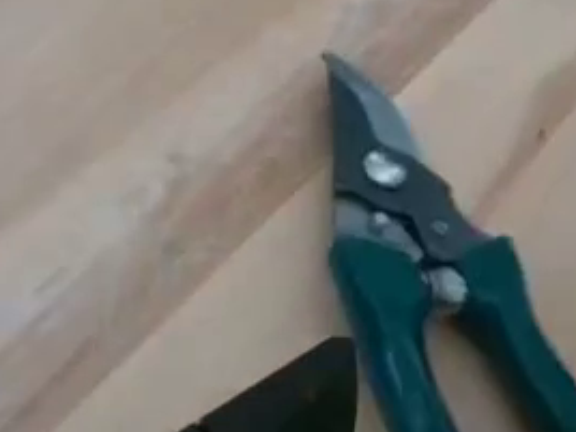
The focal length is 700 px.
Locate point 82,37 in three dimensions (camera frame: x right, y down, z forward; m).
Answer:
(-0.058, -0.052, 0.224)

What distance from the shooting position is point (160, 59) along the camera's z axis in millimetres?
221

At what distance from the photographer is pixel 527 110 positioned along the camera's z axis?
217 millimetres

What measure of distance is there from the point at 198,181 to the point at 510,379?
0.10m

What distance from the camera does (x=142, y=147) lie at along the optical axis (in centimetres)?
20.2

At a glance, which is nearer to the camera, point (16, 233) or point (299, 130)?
point (16, 233)

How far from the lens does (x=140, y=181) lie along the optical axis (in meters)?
0.20

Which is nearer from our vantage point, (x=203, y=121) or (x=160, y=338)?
(x=160, y=338)

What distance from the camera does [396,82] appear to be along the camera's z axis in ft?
0.72

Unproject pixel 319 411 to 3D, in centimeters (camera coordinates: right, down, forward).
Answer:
(0.4, 2.4, 8.4)

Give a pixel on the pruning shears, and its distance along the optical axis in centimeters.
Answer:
(387, 308), 15.7 centimeters

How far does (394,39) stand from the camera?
0.23m

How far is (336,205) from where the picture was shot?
0.600 ft

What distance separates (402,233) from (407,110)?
0.05 m

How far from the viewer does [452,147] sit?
0.21 meters

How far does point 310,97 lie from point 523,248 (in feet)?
0.26

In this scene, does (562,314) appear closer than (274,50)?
Yes

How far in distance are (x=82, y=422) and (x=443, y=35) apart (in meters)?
0.16
